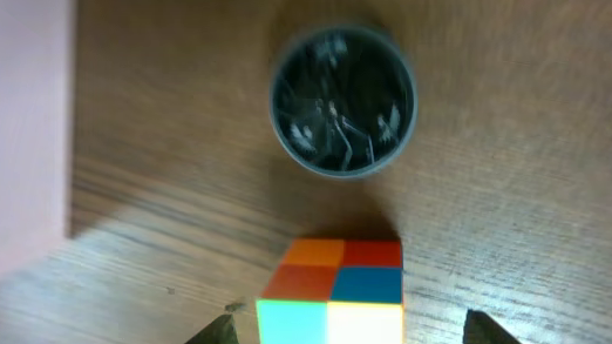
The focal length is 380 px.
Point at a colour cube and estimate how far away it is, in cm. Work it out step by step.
Pixel: (332, 298)
Edge pixels: (259, 324), (402, 324)
Span in pixels = 402 - 259 = 143 px
Physical span ≈ 5.1 cm
Depth = focal length × physical span / span in pixels = 380 × 5.1 / 143 = 13.6 cm
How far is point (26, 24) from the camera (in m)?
0.15
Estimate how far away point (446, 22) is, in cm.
14.0
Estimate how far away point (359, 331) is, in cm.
13.2
